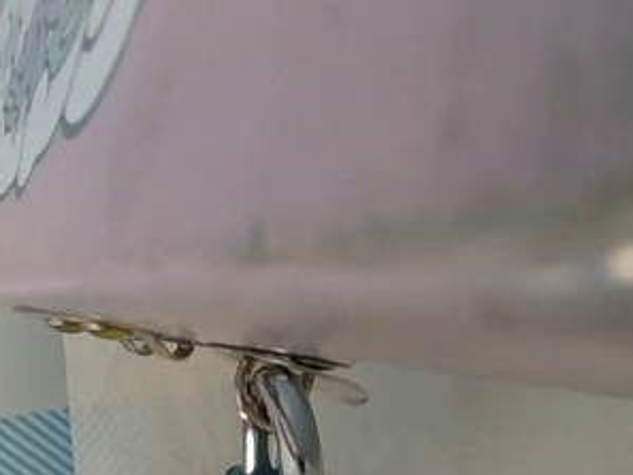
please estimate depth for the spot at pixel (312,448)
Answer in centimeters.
about 8.6 cm
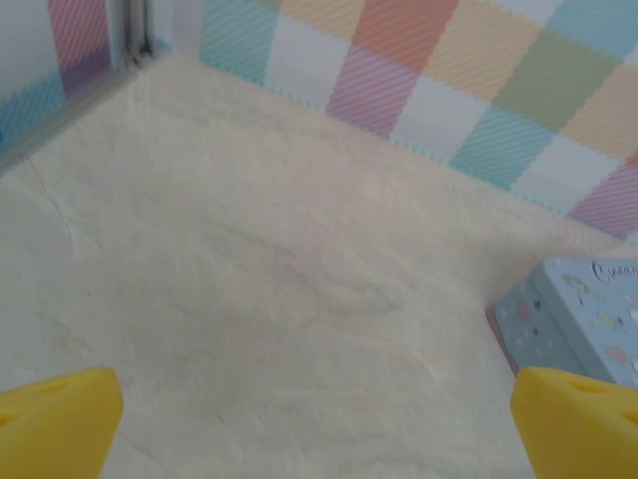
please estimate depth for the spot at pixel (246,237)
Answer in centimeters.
about 32.5 cm
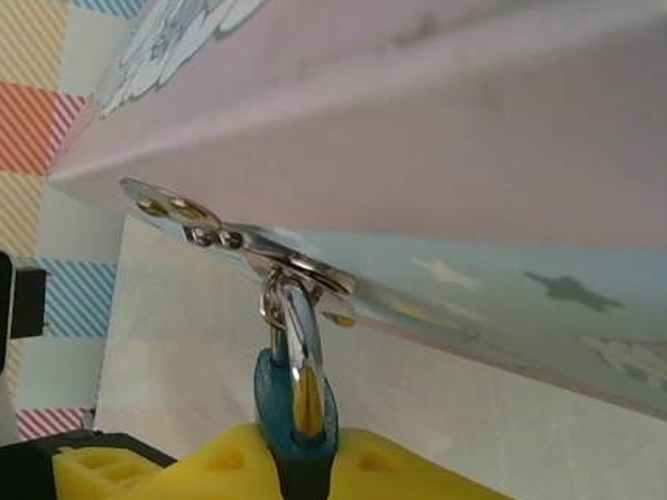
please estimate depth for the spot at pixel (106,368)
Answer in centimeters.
about 60.1 cm
